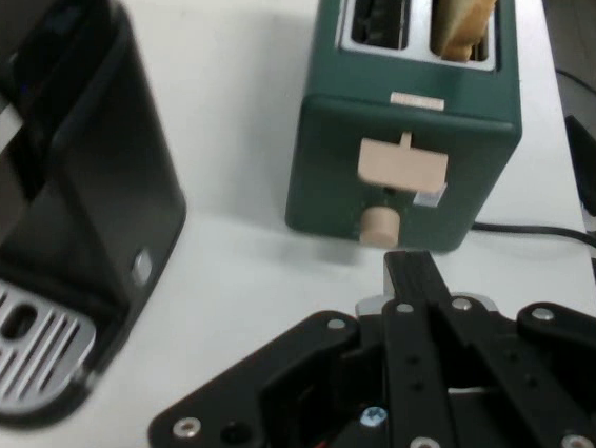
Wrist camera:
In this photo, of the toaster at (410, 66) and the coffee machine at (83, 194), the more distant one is the toaster.
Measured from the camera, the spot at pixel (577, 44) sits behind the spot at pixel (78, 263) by 1177 mm.
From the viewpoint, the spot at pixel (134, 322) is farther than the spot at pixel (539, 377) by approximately 310 mm.
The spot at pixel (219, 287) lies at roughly 447 mm from the camera.
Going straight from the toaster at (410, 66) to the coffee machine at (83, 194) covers 190 mm.
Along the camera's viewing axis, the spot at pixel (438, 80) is 357 mm out.
